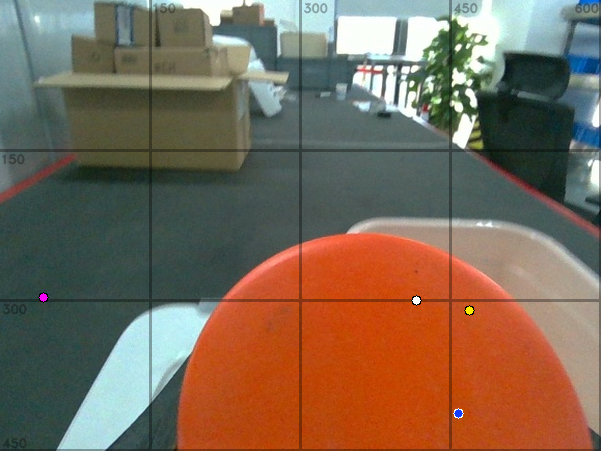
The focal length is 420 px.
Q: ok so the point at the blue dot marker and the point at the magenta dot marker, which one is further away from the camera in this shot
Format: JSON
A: {"answer": "point at the magenta dot marker"}
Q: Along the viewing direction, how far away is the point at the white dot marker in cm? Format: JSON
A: {"answer_cm": 6.7}
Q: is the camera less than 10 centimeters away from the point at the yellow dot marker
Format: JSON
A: {"answer": true}
